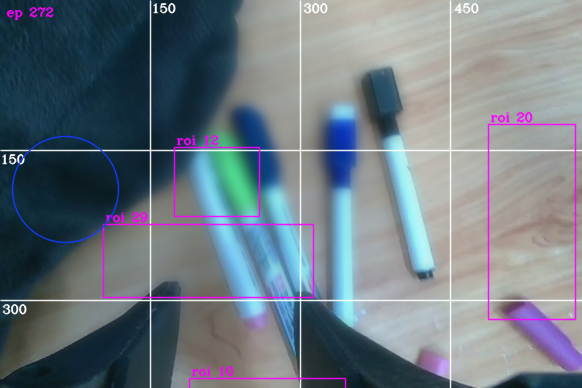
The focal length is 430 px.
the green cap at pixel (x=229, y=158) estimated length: 42 mm
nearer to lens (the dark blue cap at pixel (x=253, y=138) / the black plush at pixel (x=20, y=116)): the black plush
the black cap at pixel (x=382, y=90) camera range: 207 mm
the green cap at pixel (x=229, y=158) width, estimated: 14 mm
